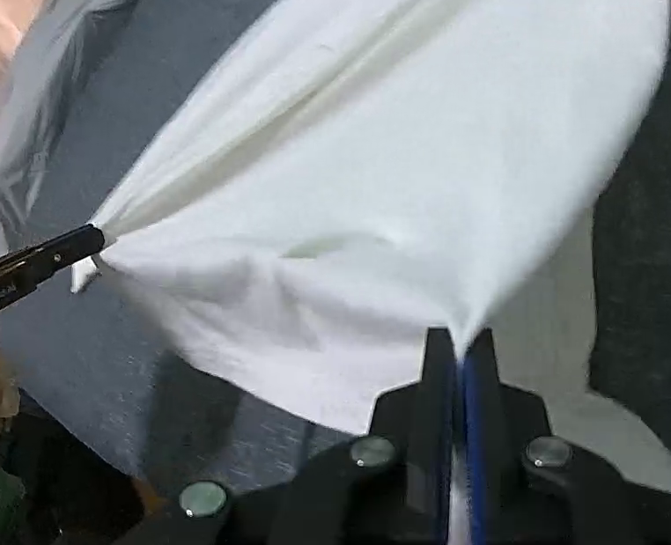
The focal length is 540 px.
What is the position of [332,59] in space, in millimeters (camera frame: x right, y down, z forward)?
(-7, -177, 430)

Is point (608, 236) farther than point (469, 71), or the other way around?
point (469, 71)

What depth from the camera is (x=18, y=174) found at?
1.01 metres

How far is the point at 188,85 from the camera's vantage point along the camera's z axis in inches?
27.08

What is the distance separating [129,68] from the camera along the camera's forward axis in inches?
35.76

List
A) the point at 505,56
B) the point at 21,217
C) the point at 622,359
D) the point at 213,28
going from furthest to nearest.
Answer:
the point at 21,217
the point at 213,28
the point at 505,56
the point at 622,359

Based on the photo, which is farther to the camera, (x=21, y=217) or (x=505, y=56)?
(x=21, y=217)

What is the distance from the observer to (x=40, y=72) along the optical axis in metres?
1.04

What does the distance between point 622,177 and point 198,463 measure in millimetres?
372

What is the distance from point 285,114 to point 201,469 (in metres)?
0.30

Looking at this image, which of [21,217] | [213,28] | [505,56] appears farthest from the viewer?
[21,217]

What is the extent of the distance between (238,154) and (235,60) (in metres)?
0.18

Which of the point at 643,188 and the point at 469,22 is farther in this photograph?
the point at 469,22

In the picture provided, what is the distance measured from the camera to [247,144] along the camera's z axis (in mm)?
460

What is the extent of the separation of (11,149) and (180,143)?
687 mm

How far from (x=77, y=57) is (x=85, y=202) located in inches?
18.70

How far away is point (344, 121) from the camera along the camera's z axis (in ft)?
1.30

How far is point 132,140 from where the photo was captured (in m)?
0.74

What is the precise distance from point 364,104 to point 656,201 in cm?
22.8

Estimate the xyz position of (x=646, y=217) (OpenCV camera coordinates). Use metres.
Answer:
(0.157, -0.025, 0.241)

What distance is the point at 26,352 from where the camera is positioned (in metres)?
0.81

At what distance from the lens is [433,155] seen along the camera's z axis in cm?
31.8

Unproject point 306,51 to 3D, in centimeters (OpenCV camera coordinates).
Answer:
(-3.3, -20.4, 47.8)
